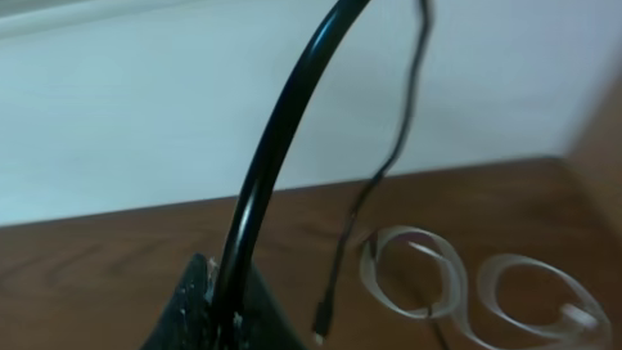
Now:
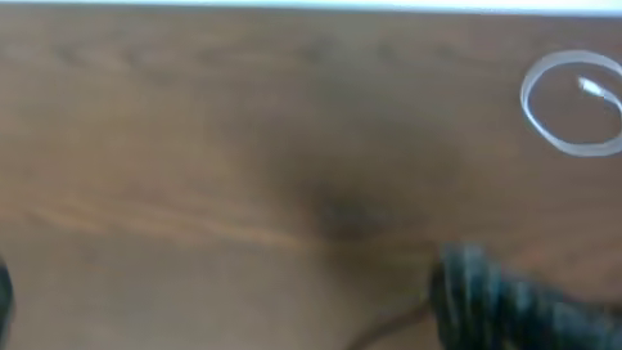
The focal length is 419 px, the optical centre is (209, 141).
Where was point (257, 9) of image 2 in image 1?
[154, 210]
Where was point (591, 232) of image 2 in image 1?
out of view
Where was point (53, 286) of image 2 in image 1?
out of view
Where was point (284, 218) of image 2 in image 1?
out of view
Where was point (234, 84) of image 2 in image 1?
[137, 293]
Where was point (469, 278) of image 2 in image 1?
on the gripper
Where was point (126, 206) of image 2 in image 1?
out of view
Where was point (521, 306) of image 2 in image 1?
on the gripper
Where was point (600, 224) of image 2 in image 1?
out of view
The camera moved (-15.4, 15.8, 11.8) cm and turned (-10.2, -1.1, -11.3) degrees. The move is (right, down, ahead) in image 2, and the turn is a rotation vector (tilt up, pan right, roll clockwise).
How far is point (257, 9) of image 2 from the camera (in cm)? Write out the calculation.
Same point in image 1: (154, 210)
Lens distortion: small
With the camera's turn undone = (154, 210) rotated by (10.2, 1.1, 11.3) degrees = (158, 124)
Shift in y = 124 - 9 = 115 px
Pixels from centre = 124 - 141 = -17 px
Depth = (focal length * move down - pixels from centre * move ahead) / shift = (419 * 15.8 - (-17) * 11.8) / 115 = (6620.2 - (-200.6)) / 115 = 6820.8 / 115 = 59.3 cm
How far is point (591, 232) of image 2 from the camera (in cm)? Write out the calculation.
Same point in image 1: out of view, so can't triangulate
Depth ≈ 39.1 cm
